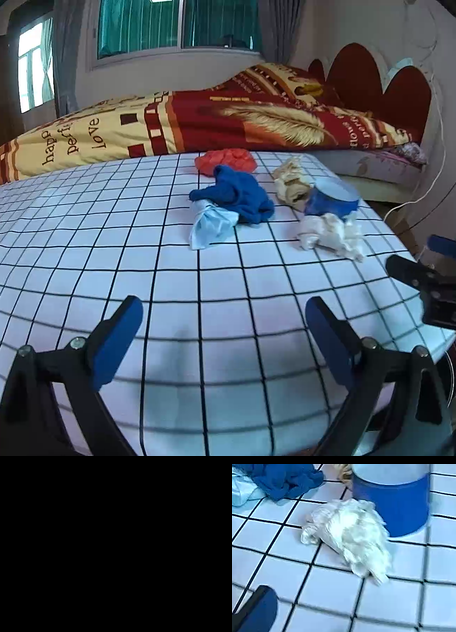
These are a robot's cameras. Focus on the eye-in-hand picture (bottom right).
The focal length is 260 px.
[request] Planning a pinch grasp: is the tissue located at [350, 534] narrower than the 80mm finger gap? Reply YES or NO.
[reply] YES
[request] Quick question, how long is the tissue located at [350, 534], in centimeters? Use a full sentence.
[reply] The longest side of the tissue located at [350, 534] is approximately 7.2cm.
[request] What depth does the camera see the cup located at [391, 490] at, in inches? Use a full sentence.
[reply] From where the picture was taken, the cup located at [391, 490] is about 7.9in away.
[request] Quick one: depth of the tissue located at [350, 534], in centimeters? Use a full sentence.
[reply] In camera coordinates, the tissue located at [350, 534] has a depth of 18.9cm.
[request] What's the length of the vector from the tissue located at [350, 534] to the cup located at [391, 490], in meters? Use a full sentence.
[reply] The 3D distance between the tissue located at [350, 534] and the cup located at [391, 490] comes to 0.047m.
